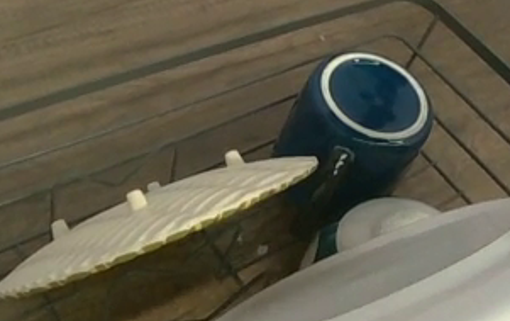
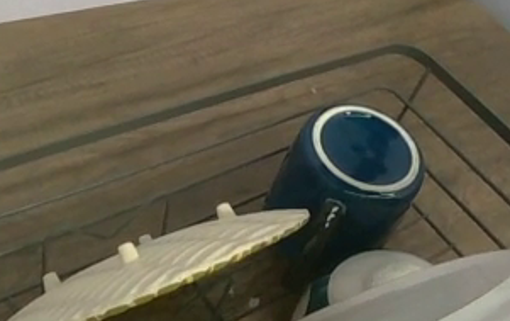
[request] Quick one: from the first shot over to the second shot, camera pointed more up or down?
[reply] up
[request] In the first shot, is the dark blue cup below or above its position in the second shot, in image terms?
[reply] above
